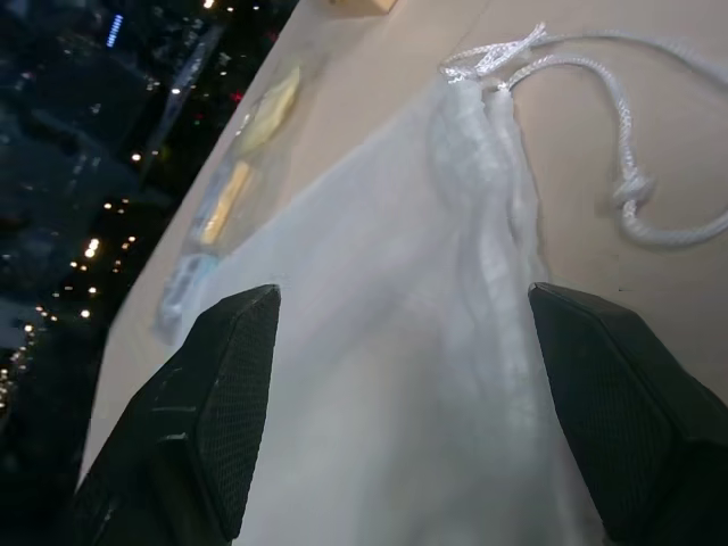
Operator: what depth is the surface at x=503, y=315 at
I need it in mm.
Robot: Depth: 113 millimetres.
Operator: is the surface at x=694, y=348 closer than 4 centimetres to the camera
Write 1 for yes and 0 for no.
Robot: 0
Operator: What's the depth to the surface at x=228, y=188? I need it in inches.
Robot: About 15.8 inches.
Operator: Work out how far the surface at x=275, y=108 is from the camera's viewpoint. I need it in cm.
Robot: Estimated at 39.3 centimetres.
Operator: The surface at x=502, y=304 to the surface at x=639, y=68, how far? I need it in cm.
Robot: Roughly 7.9 centimetres in a straight line.
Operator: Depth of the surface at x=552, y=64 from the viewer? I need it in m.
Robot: Estimated at 0.154 metres.
